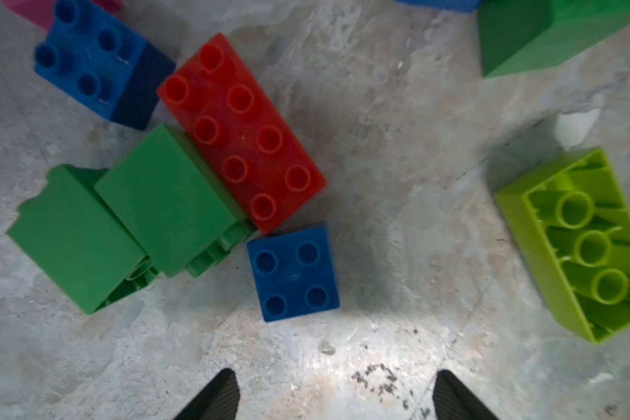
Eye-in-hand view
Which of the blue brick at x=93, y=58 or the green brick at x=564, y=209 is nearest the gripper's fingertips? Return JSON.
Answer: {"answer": "green brick"}
